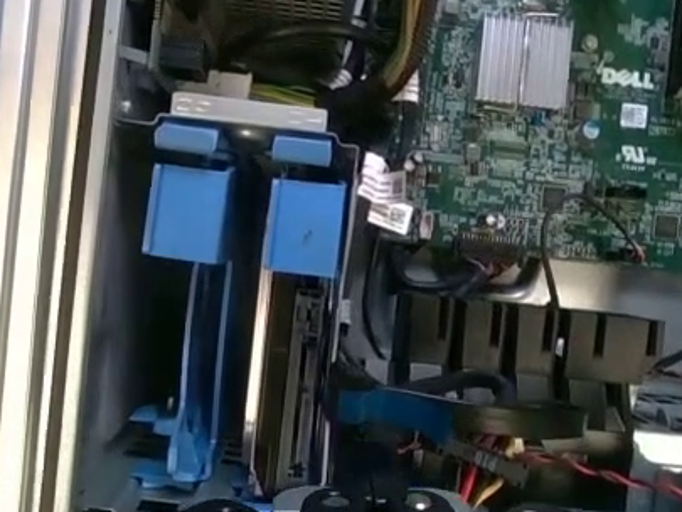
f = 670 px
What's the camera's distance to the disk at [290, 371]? Estimated at 195 millimetres.
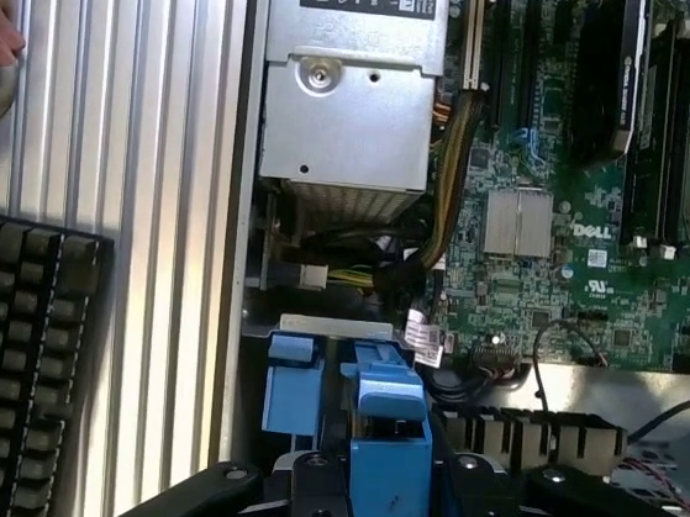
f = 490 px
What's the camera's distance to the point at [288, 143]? Estimated at 182 millimetres.
